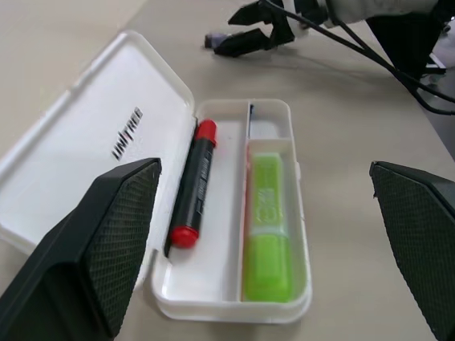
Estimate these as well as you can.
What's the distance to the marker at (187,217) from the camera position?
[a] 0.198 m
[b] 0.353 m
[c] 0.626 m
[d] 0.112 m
[a] 0.198 m
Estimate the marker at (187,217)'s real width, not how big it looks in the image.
0.016 m
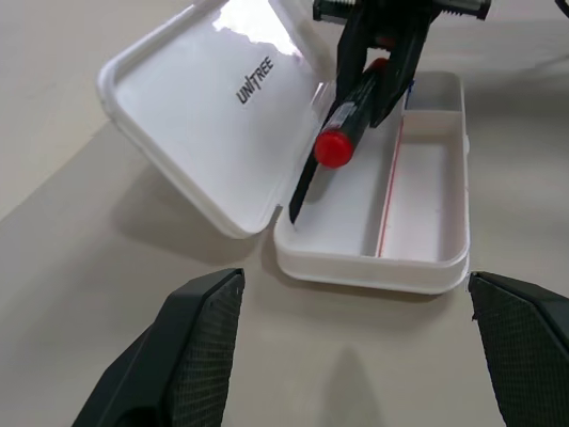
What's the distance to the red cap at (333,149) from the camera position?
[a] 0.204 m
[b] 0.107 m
[a] 0.204 m
